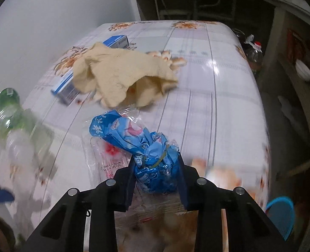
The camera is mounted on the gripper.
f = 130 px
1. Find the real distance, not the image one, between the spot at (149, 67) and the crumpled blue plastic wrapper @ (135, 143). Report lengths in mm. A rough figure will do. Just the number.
105
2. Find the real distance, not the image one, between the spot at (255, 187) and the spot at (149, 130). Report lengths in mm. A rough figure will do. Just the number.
136
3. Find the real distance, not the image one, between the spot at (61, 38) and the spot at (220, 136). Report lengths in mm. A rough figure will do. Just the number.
591
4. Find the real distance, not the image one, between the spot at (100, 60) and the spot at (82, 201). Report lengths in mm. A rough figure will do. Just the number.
184
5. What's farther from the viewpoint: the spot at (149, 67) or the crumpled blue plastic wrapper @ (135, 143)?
spot at (149, 67)
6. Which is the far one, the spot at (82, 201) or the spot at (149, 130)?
spot at (149, 130)
